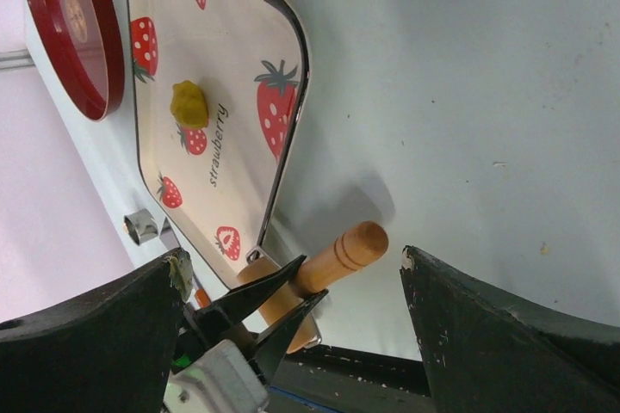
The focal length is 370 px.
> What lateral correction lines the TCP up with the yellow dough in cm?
For the yellow dough: 10.7 centimetres left.
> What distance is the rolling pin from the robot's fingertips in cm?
Looks like 11.3 centimetres.
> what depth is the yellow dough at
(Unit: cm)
It's 36.5 centimetres away.
